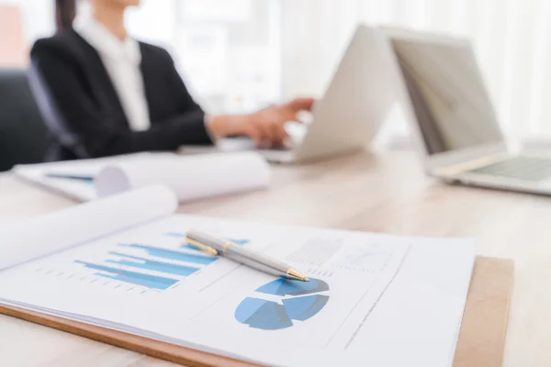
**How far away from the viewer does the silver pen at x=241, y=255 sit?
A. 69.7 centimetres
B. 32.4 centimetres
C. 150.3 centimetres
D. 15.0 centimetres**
A. 69.7 centimetres

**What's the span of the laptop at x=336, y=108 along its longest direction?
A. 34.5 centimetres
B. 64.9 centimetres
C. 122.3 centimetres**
A. 34.5 centimetres

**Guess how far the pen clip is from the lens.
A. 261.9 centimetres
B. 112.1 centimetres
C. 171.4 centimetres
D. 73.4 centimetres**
D. 73.4 centimetres

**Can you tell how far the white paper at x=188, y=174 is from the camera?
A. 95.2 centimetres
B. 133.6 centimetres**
A. 95.2 centimetres

